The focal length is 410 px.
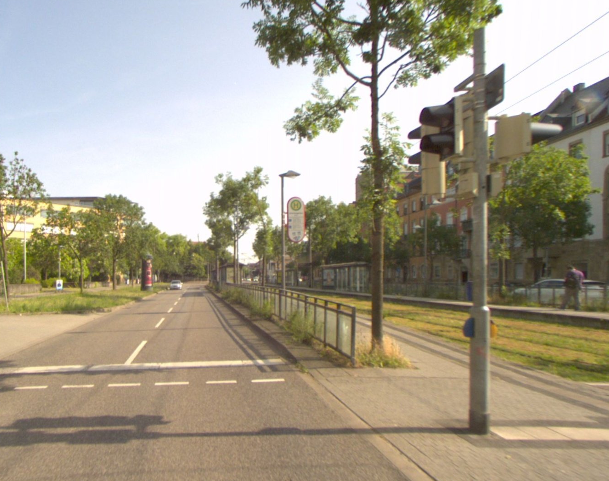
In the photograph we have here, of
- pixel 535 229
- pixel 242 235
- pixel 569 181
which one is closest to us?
pixel 569 181

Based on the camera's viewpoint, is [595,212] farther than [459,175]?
Yes

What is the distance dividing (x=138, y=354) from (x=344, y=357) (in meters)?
4.52

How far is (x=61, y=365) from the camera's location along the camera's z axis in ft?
23.7

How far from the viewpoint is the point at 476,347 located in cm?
435

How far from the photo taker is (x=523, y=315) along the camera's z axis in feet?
57.4

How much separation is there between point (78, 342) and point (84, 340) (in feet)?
0.85

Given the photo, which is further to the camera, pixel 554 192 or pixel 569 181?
pixel 554 192

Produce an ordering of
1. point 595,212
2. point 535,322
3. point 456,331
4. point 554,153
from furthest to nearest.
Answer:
1. point 595,212
2. point 554,153
3. point 535,322
4. point 456,331

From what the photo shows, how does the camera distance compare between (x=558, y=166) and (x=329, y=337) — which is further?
(x=558, y=166)

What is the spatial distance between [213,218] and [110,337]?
2263 centimetres

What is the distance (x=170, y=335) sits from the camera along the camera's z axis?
37.3 ft

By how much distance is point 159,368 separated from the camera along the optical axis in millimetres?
7132

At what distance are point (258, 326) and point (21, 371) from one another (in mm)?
7097

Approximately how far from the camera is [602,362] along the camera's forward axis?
9919 mm

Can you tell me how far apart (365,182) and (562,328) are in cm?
1097

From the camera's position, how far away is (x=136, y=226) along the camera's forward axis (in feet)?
130

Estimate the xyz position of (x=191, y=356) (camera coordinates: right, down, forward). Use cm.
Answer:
(-240, 245, 835)

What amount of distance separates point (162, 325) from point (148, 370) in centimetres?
712

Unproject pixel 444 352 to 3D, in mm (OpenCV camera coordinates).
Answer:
(2682, 2325, 9394)

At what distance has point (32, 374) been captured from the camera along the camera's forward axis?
6.50 m

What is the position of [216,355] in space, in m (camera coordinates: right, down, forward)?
(-1.91, 2.46, 8.61)

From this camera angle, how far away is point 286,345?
9312mm
